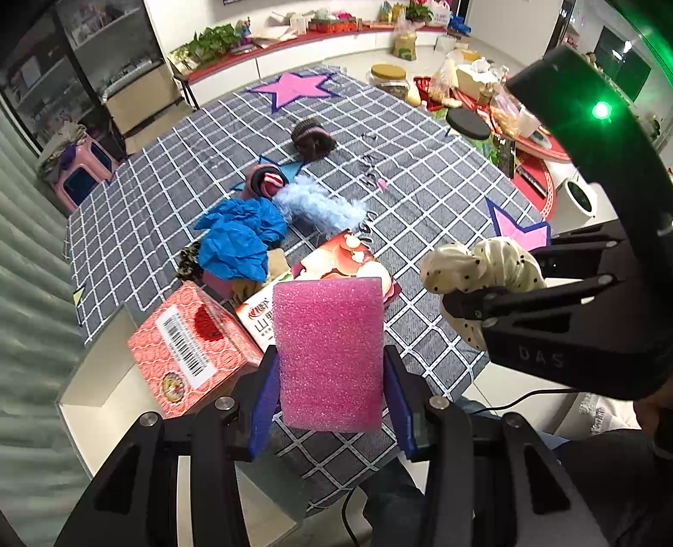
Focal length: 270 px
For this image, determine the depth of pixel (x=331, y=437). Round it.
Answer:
25 cm
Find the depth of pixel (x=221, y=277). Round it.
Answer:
26 cm
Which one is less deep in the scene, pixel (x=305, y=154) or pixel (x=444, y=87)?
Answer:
Pixel (x=305, y=154)
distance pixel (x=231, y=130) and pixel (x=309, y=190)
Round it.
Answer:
28 cm
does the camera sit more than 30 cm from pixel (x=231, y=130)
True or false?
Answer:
True
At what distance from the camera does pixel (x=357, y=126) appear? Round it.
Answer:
47 cm
